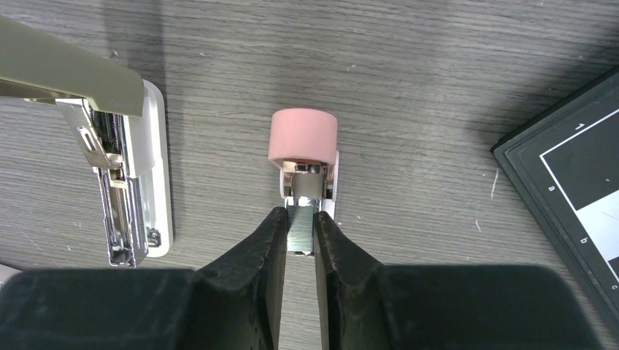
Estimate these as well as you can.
How much distance separates the camera from point (481, 117)? Measure in inches.
Answer:
About 6.0 inches.
Depth reading at point (476, 119)? Measure in inches.
Answer:
About 6.1 inches.
Find the depth of point (150, 326). Measure in inches.
Answer:
About 1.2 inches.
